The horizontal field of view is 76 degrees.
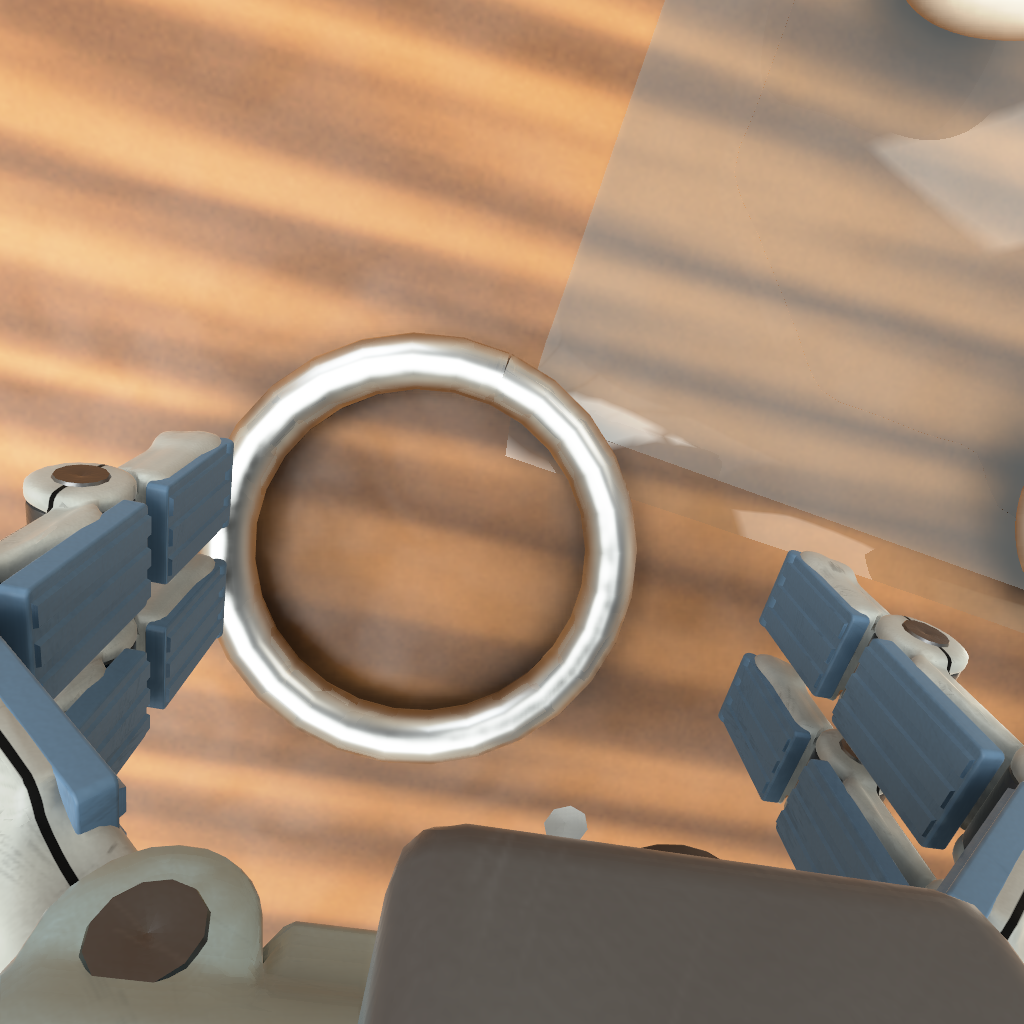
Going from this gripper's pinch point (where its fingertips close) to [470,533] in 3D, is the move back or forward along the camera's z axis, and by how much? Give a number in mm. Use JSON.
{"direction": "forward", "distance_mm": 32}

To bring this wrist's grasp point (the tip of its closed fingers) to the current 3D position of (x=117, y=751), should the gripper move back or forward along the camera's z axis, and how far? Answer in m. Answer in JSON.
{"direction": "back", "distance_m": 0.040}

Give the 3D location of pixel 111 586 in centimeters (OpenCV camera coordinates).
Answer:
(-5.8, 1.1, 9.4)

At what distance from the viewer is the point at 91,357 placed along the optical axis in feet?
0.547

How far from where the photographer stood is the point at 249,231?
6.55 inches

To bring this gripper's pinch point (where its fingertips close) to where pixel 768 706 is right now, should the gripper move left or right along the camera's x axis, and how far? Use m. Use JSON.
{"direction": "right", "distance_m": 0.058}

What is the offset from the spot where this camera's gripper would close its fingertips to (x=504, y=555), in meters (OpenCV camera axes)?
(0.000, -0.006, 0.033)

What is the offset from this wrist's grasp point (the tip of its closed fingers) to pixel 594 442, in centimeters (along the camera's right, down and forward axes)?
(2.3, -3.5, 1.7)

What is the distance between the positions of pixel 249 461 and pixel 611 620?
0.325ft

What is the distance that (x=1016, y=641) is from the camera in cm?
19.8

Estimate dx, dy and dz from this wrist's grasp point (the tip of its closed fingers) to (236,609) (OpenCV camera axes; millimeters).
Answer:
(-66, 7, 15)

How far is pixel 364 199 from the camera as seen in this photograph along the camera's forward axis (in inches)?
6.61

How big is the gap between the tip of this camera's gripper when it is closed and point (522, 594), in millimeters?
36

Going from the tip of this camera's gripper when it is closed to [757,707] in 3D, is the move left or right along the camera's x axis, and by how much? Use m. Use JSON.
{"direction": "right", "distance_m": 0.057}

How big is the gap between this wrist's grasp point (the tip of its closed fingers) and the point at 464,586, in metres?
0.035

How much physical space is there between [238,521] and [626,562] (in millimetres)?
98

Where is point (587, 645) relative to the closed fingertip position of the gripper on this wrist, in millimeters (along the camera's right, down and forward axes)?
(22, 17, 23)

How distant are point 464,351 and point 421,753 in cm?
10.4

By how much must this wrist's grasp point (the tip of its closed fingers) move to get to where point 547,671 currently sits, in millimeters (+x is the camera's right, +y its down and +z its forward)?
(12, 24, 25)

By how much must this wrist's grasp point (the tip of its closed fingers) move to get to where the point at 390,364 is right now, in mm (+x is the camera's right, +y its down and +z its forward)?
(-27, -53, 10)
